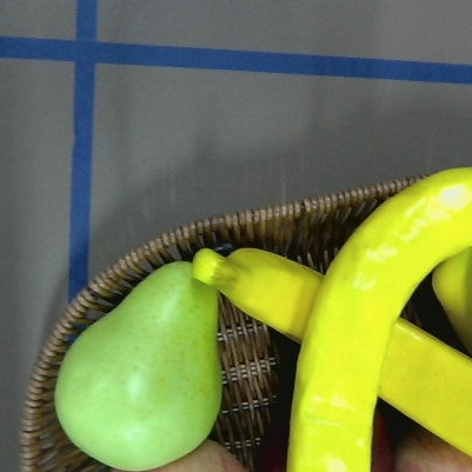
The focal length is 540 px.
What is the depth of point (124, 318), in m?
0.213
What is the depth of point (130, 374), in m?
0.205
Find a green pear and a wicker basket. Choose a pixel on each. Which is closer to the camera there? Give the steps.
Green pear: at (138, 384), depth ~ 20.5 cm
Wicker basket: at (305, 231), depth ~ 23.6 cm
Compare the depths: 20.5 < 23.6
Closer to the camera: green pear
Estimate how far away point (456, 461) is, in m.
0.204
